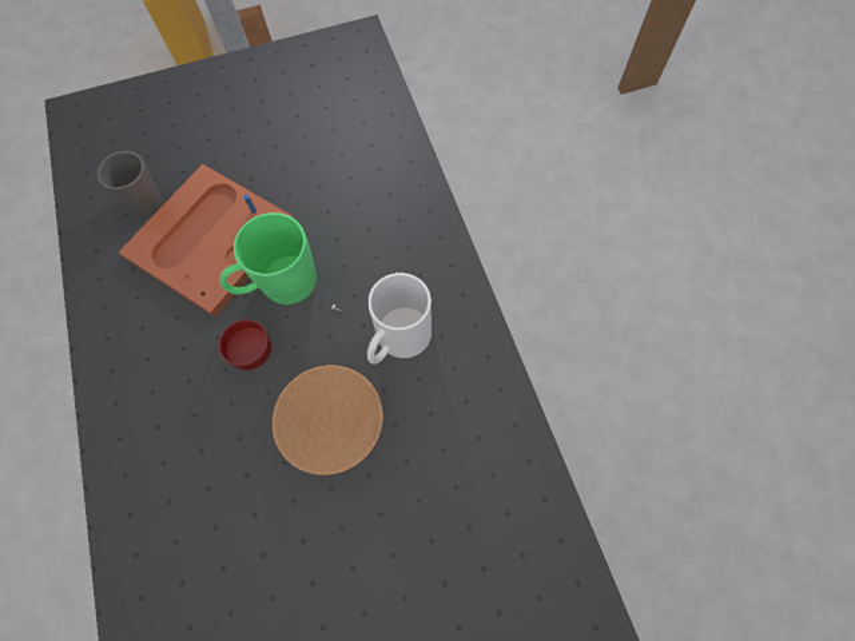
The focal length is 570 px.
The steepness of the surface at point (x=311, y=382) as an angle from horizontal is 45 deg.
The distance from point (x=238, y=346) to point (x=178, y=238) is 21.5 centimeters.
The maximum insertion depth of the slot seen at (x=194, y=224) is 1.2 centimeters.
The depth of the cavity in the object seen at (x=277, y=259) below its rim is 10.8 centimeters.
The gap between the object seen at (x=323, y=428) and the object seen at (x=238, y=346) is 6.3 centimeters.
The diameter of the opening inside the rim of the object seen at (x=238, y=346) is 6.5 centimeters.
